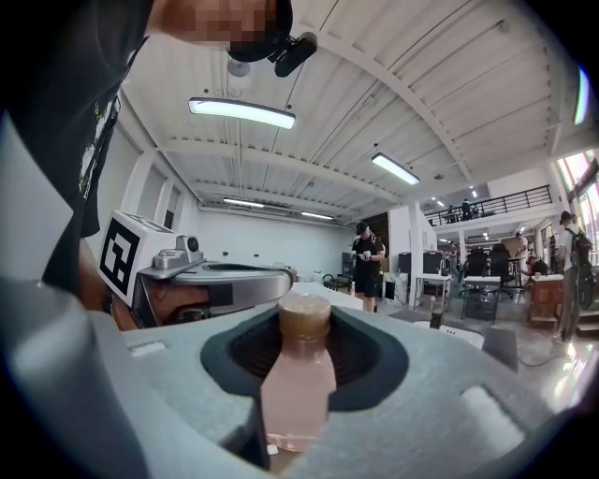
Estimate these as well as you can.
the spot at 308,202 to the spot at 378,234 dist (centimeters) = 305
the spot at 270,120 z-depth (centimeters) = 132
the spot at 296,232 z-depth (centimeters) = 544
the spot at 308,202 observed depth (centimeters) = 457
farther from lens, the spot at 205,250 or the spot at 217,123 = spot at 205,250
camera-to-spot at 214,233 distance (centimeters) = 461
